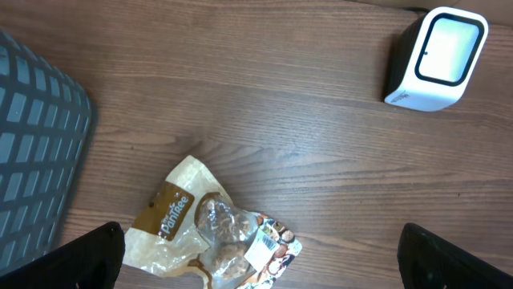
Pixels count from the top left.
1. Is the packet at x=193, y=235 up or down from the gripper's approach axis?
Down.
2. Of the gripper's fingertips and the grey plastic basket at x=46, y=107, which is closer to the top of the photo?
The grey plastic basket at x=46, y=107.
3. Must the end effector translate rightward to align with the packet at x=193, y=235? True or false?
false
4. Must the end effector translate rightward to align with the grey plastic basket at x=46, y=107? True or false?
false
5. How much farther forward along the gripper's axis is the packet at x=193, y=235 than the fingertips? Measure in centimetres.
Approximately 18.7cm.
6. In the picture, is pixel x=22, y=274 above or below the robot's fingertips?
Below.
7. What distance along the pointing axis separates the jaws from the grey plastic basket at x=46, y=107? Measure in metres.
Roughly 0.186m.
